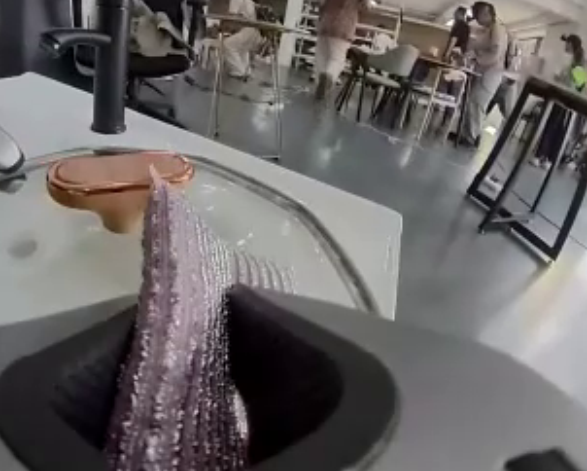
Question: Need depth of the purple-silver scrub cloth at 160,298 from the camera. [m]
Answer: 0.08

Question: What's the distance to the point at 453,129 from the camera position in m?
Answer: 3.02

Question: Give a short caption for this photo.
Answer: Gripper holding a shiny cloth by a sink

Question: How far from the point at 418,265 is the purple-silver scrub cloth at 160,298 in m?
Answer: 1.20

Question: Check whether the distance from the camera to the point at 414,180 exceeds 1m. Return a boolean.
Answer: True

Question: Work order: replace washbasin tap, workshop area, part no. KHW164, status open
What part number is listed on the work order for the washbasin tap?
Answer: KHW164

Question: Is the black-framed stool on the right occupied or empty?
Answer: The stool is empty, with nobody sitting on it.

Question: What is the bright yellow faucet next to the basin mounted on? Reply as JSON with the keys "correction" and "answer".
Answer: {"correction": "The faucet is black, not bright yellow", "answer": "a white countertop"}

